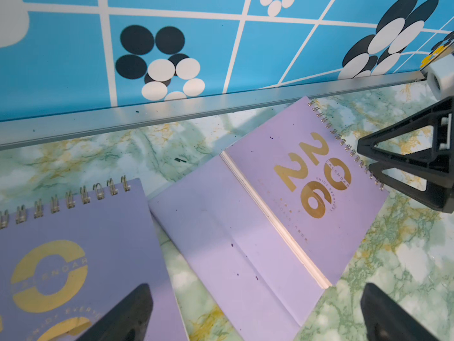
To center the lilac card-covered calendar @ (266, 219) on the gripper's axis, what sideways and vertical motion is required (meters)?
right by 0.014m, then down by 0.039m

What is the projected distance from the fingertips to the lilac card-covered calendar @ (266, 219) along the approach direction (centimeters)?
around 10.0cm

